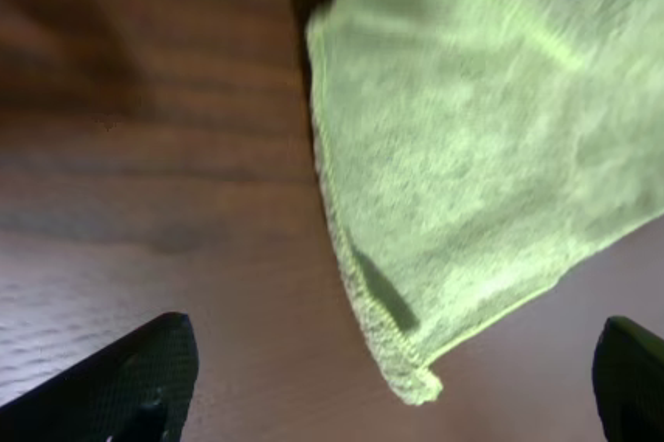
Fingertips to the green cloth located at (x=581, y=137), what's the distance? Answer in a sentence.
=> Right now, the green cloth located at (x=581, y=137) is 190 mm from the gripper tips.
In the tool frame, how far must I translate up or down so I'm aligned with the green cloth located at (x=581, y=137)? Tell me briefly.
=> Shift 27 mm down.
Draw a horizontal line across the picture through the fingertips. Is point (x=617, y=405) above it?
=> No.
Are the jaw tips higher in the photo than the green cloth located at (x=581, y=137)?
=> No.
